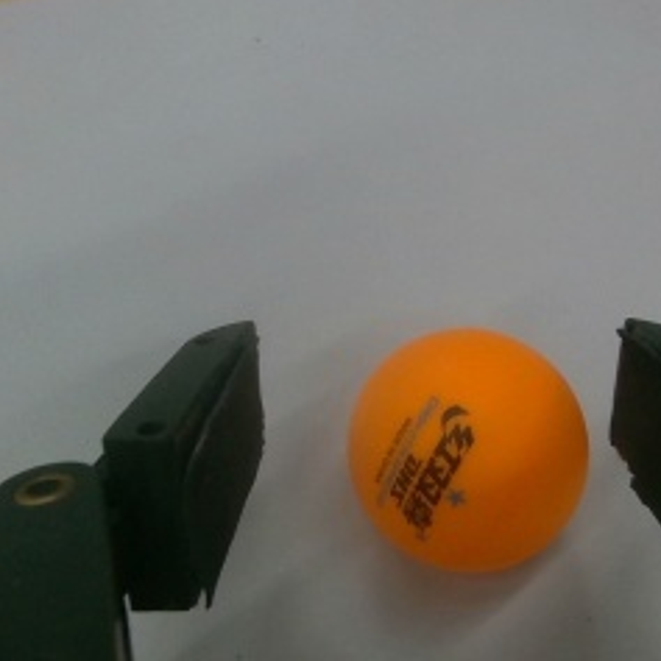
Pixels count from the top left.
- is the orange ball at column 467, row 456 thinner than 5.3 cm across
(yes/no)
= yes
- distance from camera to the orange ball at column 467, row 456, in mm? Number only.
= 85
